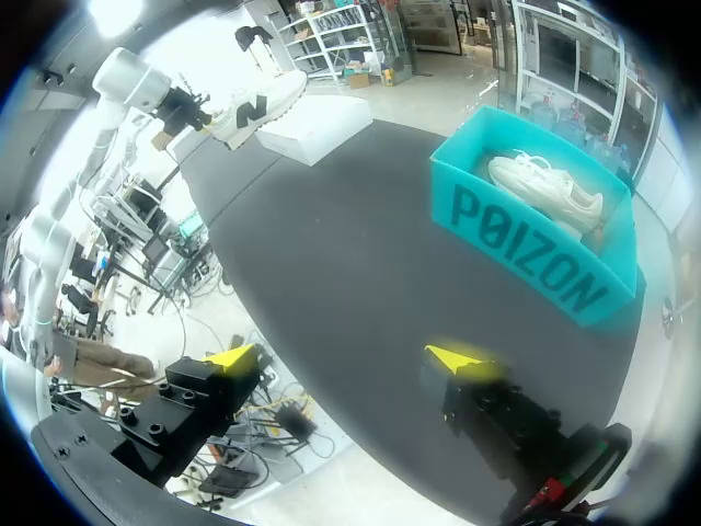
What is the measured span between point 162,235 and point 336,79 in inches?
145.12

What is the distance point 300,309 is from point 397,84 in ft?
11.531

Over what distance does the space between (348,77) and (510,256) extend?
3.611 m

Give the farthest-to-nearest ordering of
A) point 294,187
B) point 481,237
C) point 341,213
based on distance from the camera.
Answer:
point 294,187, point 341,213, point 481,237

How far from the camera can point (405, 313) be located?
0.378 metres

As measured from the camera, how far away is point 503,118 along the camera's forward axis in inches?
13.56

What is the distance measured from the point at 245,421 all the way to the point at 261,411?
103 millimetres

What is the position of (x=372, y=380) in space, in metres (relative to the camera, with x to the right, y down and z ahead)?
(0.049, 0.187, 0.342)

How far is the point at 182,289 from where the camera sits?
5.738ft

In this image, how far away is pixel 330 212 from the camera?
539 mm

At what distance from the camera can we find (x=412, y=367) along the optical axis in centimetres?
33.3

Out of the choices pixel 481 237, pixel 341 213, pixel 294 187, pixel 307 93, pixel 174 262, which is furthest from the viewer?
pixel 307 93

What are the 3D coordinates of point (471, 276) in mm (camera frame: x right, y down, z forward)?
(229, 19, 367)

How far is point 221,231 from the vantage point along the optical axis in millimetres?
658

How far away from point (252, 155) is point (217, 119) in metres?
0.450

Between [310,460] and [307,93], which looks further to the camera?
[307,93]

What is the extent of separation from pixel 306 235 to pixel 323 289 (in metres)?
0.150

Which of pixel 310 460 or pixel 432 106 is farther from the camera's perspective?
pixel 432 106

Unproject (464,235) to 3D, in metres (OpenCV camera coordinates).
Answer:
(0.228, -0.058, 0.387)

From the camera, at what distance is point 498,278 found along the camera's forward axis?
34.7 cm

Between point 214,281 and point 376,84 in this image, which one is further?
point 376,84

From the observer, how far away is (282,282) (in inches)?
19.27

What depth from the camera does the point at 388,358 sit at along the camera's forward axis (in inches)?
13.85
